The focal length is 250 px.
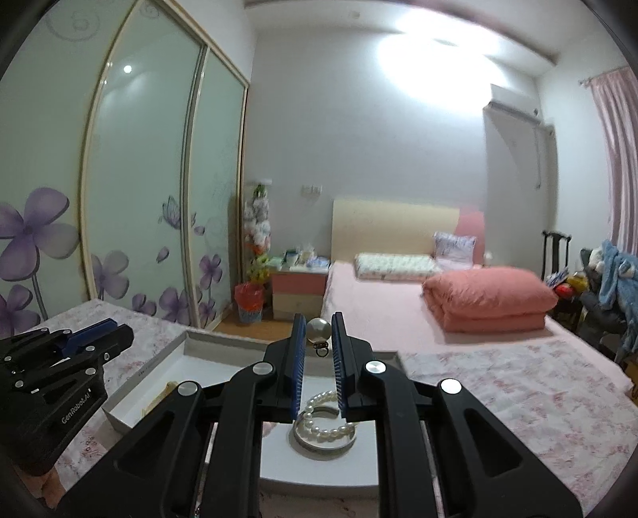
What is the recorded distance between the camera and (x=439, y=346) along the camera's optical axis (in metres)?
0.913

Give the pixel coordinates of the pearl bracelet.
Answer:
(325,418)

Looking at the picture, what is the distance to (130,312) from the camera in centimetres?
42.8

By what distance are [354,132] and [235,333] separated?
2.016m

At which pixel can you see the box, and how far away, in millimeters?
(159, 360), 262 millimeters

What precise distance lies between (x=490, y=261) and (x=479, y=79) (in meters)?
2.050

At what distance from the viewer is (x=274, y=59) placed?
1949 mm

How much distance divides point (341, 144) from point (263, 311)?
1.669 metres

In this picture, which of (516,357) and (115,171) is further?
(115,171)

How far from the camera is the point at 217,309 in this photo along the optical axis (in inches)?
75.60

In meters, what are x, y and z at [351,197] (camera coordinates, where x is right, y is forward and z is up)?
(0.296, 2.147, 0.551)

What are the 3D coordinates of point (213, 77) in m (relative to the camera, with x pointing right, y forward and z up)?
(-0.815, 1.393, 1.403)

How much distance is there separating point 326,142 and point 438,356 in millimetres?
2124

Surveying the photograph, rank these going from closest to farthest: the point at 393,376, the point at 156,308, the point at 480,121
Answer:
the point at 393,376, the point at 156,308, the point at 480,121

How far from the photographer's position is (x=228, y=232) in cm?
207.7

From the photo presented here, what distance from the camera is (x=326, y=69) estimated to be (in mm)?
1931

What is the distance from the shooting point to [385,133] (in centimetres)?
200.8

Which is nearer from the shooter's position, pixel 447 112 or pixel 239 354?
pixel 239 354

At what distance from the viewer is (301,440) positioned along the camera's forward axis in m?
0.194
